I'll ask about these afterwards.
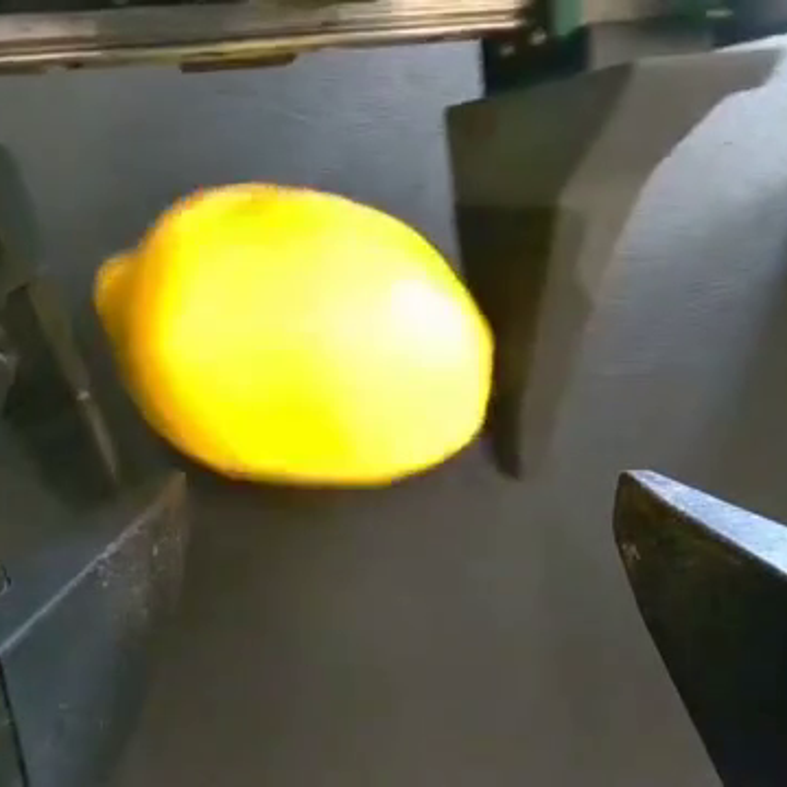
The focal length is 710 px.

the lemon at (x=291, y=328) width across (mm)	66
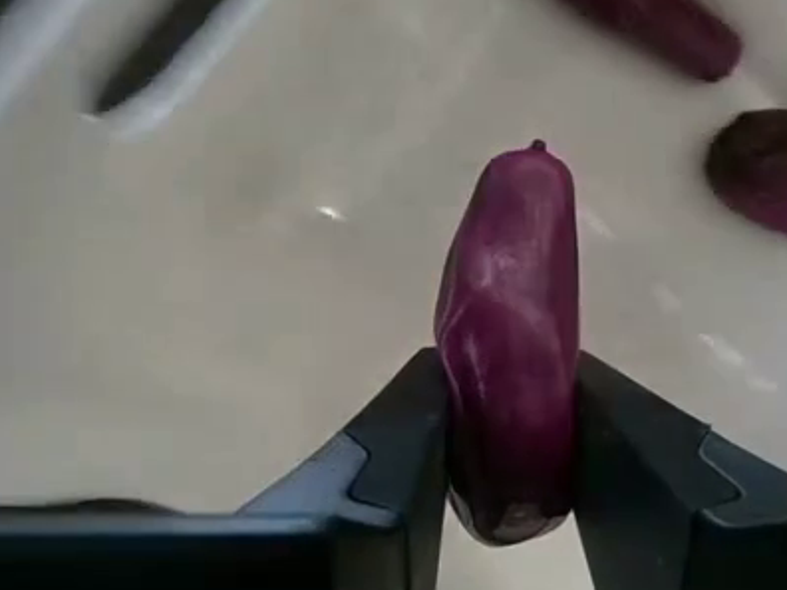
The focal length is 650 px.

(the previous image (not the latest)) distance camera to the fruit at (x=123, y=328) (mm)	116
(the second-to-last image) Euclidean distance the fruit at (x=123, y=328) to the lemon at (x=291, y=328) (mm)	28
